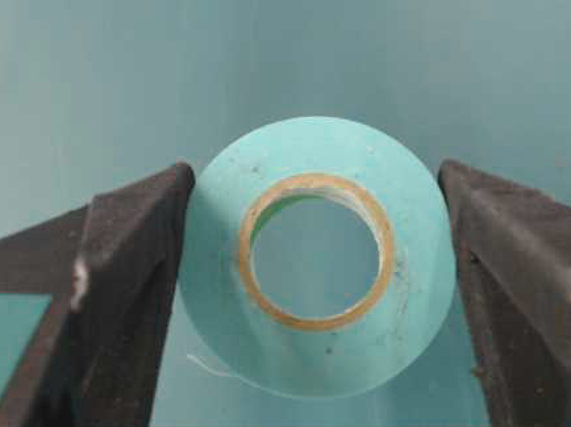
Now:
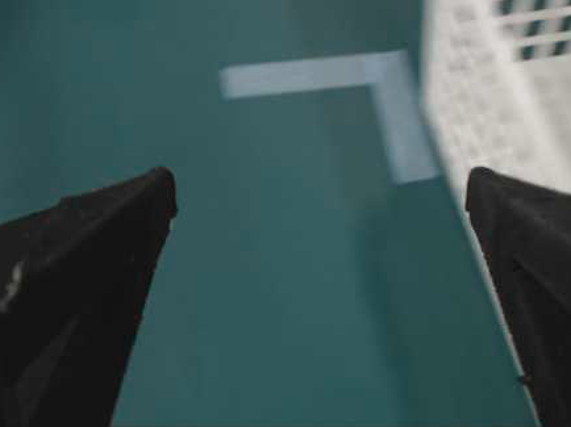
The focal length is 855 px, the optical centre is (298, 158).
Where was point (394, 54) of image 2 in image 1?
out of view
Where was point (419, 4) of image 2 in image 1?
out of view
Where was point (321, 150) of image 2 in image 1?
out of view
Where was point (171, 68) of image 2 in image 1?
out of view
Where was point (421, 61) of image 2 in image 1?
out of view
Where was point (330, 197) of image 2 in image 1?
out of view
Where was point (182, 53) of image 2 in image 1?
out of view
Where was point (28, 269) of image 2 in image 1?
on the gripper
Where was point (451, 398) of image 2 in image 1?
out of view
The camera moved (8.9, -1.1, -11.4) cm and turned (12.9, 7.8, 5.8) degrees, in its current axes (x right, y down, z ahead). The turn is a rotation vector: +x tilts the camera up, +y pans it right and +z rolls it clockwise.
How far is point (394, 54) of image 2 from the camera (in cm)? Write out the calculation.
Same point in image 1: out of view, so can't triangulate
Depth by eye ≈ 41.2 cm
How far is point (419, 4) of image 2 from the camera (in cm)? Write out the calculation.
Same point in image 1: out of view, so can't triangulate
Depth by eye ≈ 43.0 cm
